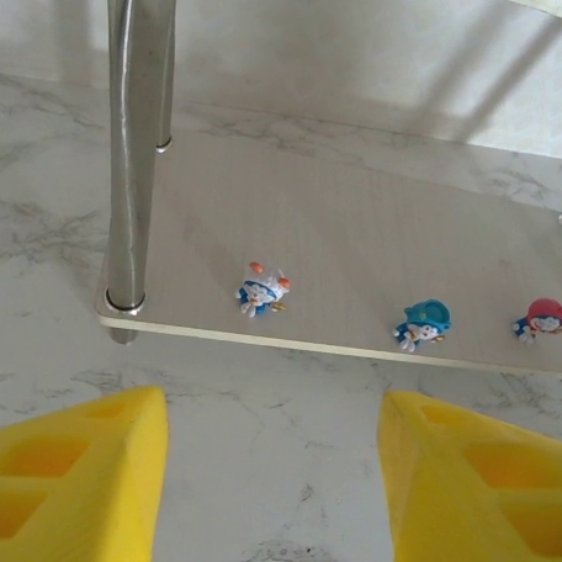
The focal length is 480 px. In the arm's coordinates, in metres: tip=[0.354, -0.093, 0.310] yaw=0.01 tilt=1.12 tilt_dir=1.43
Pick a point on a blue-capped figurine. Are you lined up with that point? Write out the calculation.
Blue-capped figurine: at (422, 323)
Where the gripper would land if lowered straight down: (151, 530)
Error right in the image ≈ 0.172 m
Error up in the image ≈ 0.136 m
Image right, in the arm's axes = (cos(yaw), sin(yaw)) = (cos(0.01), sin(0.01)) = (1.000, 0.010)
Image up, in the arm's axes = (-sin(yaw), cos(yaw)) = (-0.010, 1.000)
Move = error right * image right + error up * image up = 0.172 * (1.000, 0.010) + 0.136 * (-0.010, 1.000) = (0.171, 0.138) m
Target = tip + move = (0.354, -0.093) + (0.171, 0.138) = (0.525, 0.045) m
Length of the move = sqrt(0.171^2 + 0.138^2) = 0.220 m
Lined up (within 0.02 m)? 0.220 >= 0.02, so no
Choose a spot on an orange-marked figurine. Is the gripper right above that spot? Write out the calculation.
Orange-marked figurine: at (263, 291)
Where the gripper would land if lowered straight down: (151, 530)
Error right in the image ≈ 0.048 m
Error up in the image ≈ 0.144 m
Image right, in the arm's axes = (cos(yaw), sin(yaw)) = (cos(0.01), sin(0.01)) = (1.000, 0.010)
Image up, in the arm's axes = (-sin(yaw), cos(yaw)) = (-0.010, 1.000)
Move = error right * image right + error up * image up = 0.048 * (1.000, 0.010) + 0.144 * (-0.010, 1.000) = (0.047, 0.144) m
Target = tip + move = (0.354, -0.093) + (0.047, 0.144) = (0.401, 0.051) m
Length of the move = sqrt(0.047^2 + 0.144^2) = 0.151 m
Lined up (within 0.02 m)? 0.151 >= 0.02, so no
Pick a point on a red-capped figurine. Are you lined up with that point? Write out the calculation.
Red-capped figurine: at (544, 321)
Where the gripper would land if lowered straight down: (151, 530)
Error right in the image ≈ 0.298 m
Error up in the image ≈ 0.159 m
Image right, in the arm's axes = (cos(yaw), sin(yaw)) = (cos(0.01), sin(0.01)) = (1.000, 0.010)
Image up, in the arm's axes = (-sin(yaw), cos(yaw)) = (-0.010, 1.000)
Move = error right * image right + error up * image up = 0.298 * (1.000, 0.010) + 0.159 * (-0.010, 1.000) = (0.296, 0.162) m
Target = tip + move = (0.354, -0.093) + (0.296, 0.162) = (0.650, 0.069) m
Length of the move = sqrt(0.296^2 + 0.162^2) = 0.337 m
Lined up (within 0.02 m)? 0.337 >= 0.02, so no
